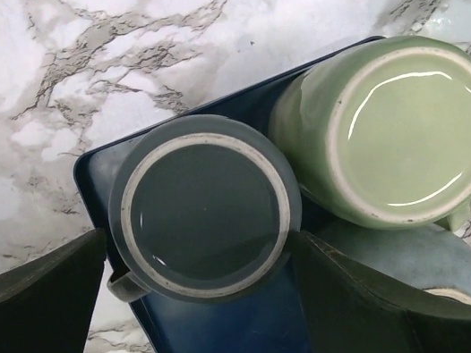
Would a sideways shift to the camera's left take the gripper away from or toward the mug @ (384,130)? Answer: away from
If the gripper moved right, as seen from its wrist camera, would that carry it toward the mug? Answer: yes
